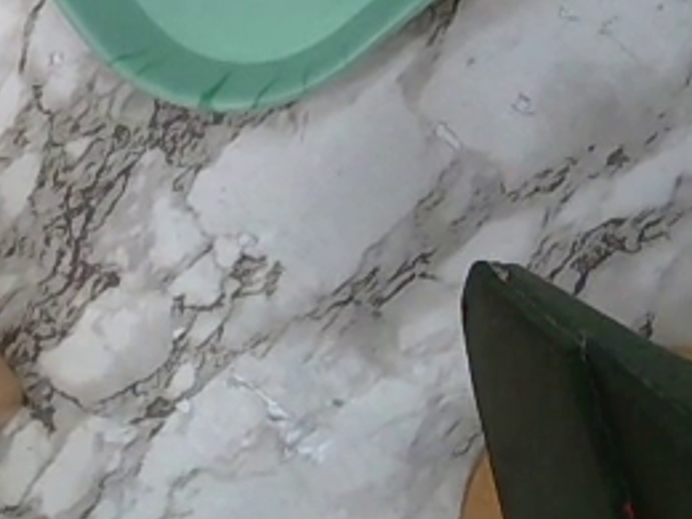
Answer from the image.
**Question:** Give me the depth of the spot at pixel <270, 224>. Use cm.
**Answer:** 24.2 cm

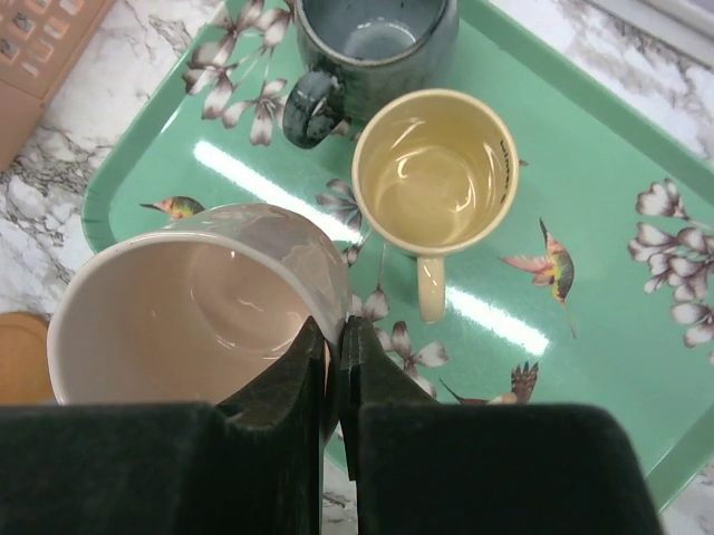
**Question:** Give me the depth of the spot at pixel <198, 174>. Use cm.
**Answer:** 32.6 cm

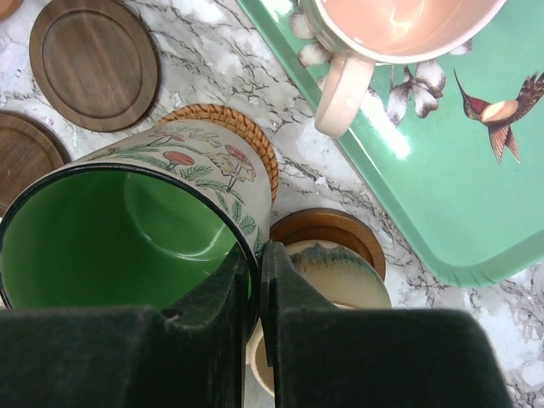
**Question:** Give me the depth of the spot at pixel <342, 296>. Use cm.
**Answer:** 18.7 cm

